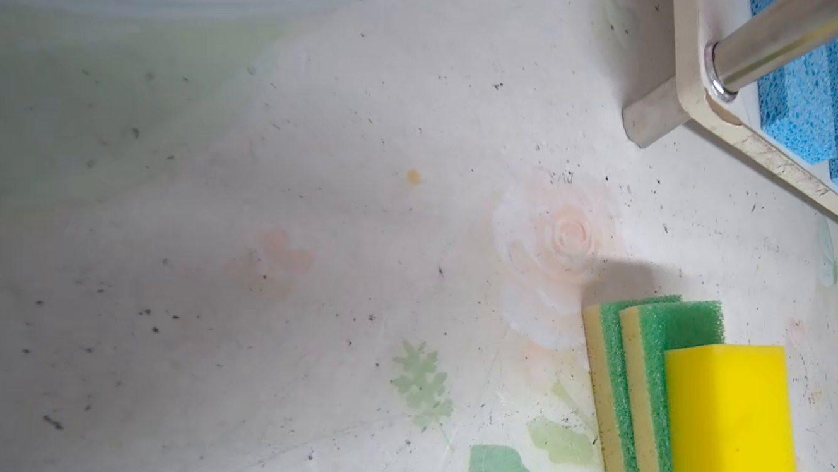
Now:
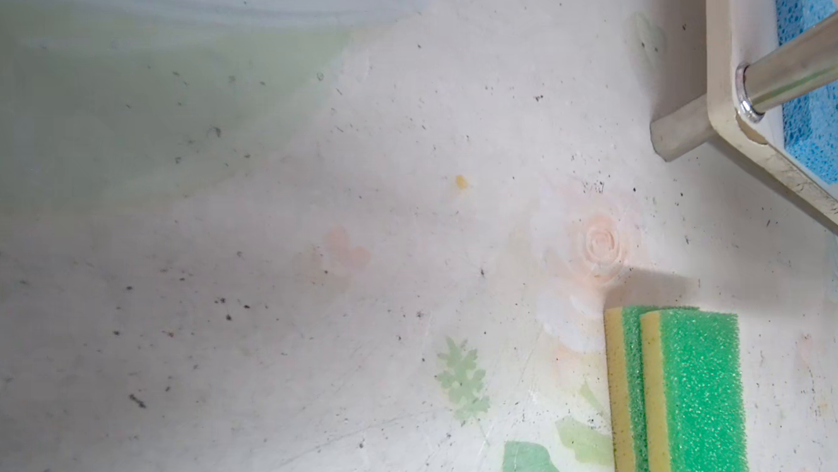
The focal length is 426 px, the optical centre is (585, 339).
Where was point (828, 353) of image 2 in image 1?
[821, 339]
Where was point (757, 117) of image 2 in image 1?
[729, 97]
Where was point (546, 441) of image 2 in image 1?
[516, 443]
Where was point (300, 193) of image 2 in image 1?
[233, 195]
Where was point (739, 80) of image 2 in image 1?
[708, 58]
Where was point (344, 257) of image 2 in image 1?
[284, 260]
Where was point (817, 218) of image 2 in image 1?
[806, 201]
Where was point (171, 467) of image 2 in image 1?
out of view
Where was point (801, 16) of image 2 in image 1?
out of view
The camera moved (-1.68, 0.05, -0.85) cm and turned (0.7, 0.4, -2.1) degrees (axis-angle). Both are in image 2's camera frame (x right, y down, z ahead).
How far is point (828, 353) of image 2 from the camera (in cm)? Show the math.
Match in image 1: (821, 339)
Lens distortion: small
Without the rotation = (821, 339) rotated by (-0.7, -0.4, 2.1) degrees = (817, 353)
Shift in x = 817 - 828 = -11 px
Pixels from centre = 817 - 585 = 232 px
Depth = (focal length * move right - pixels from centre * move ahead) / shift = (426 * (-1.68) - 232 * (-0.85)) / (-11) = (-715.68 - (-197.2)) / (-11) = -518.48 / (-11) = 47.1 cm
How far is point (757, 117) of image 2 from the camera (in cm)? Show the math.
Match in image 1: (729, 97)
Lens distortion: small, but non-square pixels can throw off triangulation
Estimated depth: about 24.4 cm
